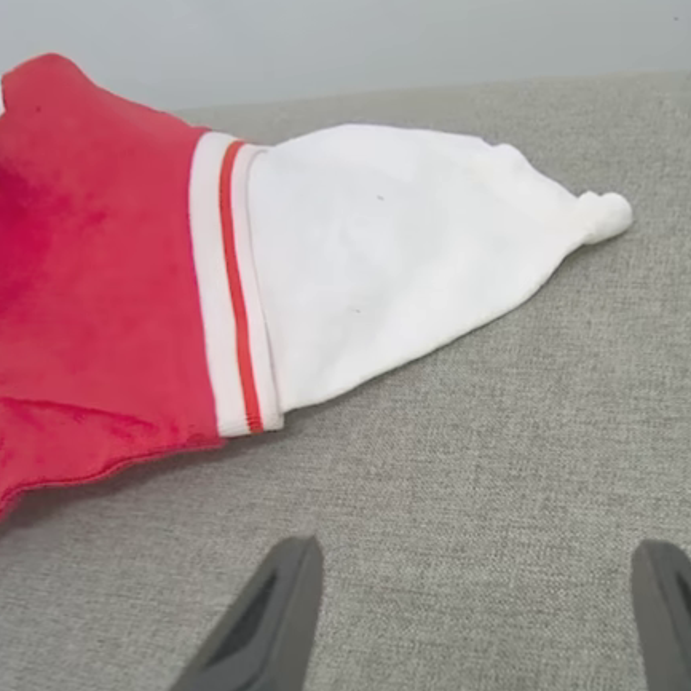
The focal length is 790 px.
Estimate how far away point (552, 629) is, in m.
0.171
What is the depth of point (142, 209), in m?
0.248
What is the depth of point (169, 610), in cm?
19.2
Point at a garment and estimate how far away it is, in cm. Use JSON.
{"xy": [24, 288], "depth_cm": 23.9}
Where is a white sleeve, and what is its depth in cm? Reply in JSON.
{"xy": [414, 229], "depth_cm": 25.0}
